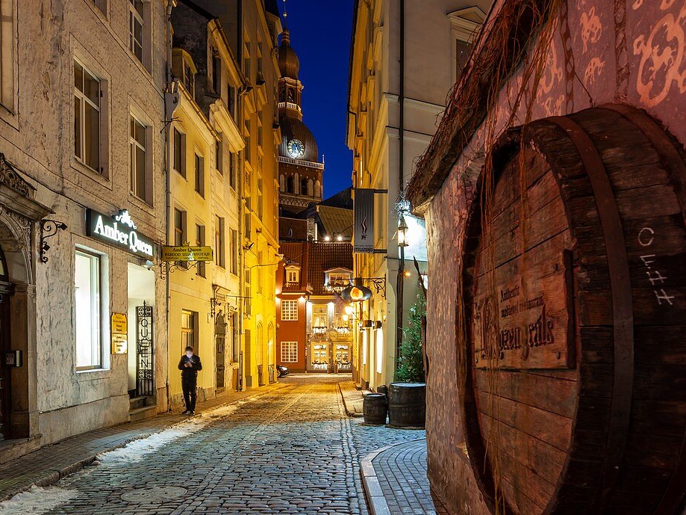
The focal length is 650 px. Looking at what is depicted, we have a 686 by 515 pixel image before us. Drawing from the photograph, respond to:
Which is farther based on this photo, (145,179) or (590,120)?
(145,179)

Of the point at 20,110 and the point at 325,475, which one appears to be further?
the point at 20,110

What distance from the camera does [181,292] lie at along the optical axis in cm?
1885

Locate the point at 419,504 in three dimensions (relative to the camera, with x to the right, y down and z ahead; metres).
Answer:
(0.73, 2.35, 6.21)

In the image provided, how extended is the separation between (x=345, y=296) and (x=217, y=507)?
15.4m

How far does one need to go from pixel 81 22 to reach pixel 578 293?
42.6 feet

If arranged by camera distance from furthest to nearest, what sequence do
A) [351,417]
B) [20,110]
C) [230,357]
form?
1. [230,357]
2. [351,417]
3. [20,110]

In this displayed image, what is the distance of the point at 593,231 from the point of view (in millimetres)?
1648

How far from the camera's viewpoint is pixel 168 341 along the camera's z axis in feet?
56.4

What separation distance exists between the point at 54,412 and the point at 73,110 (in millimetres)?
5487

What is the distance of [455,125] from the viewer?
427 cm

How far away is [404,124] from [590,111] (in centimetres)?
1656

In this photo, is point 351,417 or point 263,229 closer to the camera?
point 351,417

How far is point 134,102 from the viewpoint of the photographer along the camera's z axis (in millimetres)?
15371

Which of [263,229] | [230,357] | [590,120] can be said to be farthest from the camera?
[263,229]

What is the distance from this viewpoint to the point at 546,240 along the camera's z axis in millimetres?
2173

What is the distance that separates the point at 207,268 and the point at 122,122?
8850 mm

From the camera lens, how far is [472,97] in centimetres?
393

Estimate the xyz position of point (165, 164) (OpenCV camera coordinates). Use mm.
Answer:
(-4804, -2503, 17528)

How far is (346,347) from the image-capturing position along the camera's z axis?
58.9 meters

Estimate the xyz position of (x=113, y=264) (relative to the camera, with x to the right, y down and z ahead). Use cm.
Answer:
(-479, 14, 1350)

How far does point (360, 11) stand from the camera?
2586cm

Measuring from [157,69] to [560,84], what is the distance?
1624cm
